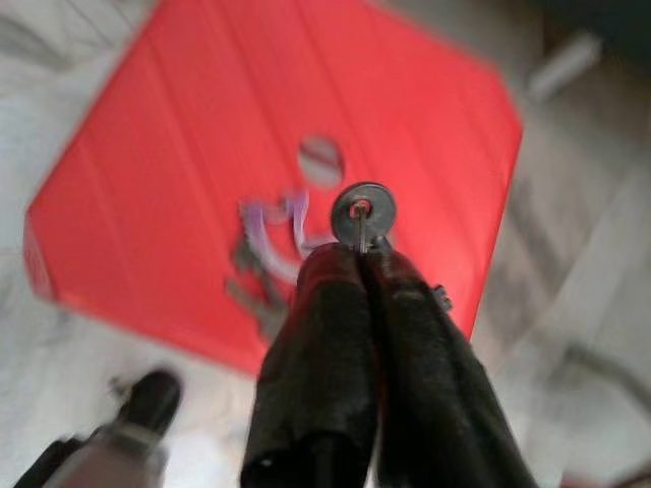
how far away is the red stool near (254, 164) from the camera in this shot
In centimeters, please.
24.7

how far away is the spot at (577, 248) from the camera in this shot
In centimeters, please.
86.0

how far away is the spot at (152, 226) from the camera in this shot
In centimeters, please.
22.6

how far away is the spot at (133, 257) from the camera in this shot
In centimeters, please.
22.1

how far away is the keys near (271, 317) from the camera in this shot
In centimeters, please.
22.7

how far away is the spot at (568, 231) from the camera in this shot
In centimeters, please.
86.2

